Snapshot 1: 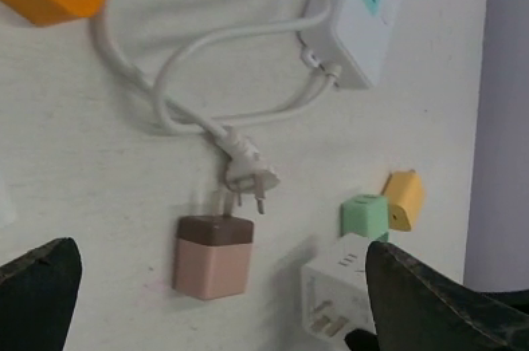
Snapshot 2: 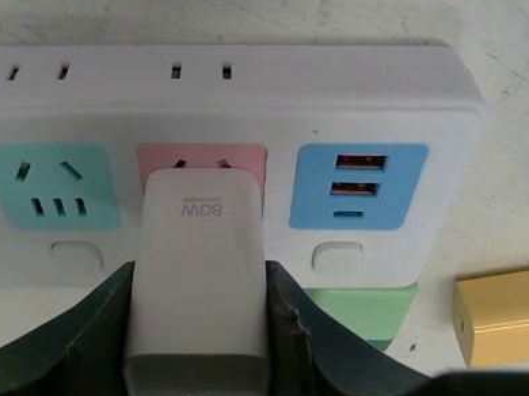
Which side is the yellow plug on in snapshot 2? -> Right
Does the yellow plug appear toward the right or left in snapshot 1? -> Right
